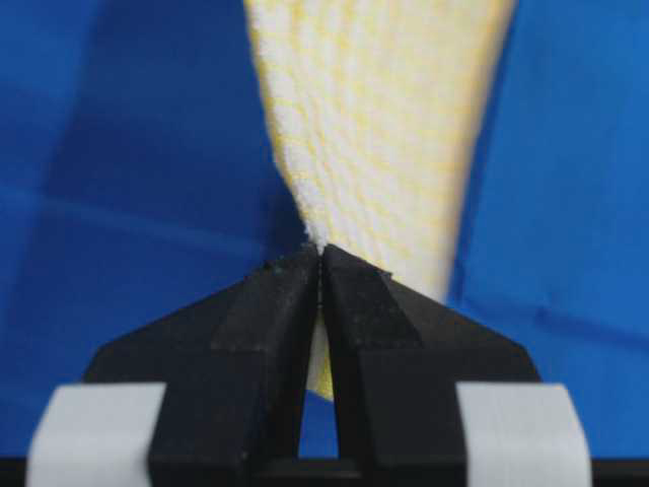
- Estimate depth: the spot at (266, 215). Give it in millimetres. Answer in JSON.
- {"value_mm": 279}
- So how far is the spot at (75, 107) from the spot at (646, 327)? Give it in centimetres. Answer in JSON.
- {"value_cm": 27.5}
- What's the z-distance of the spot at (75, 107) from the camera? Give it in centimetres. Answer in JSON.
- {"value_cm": 27.5}
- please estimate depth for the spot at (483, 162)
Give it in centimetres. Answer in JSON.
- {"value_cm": 29.6}
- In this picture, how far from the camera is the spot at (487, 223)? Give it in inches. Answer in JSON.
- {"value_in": 11.6}
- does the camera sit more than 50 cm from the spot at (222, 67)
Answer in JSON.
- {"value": false}
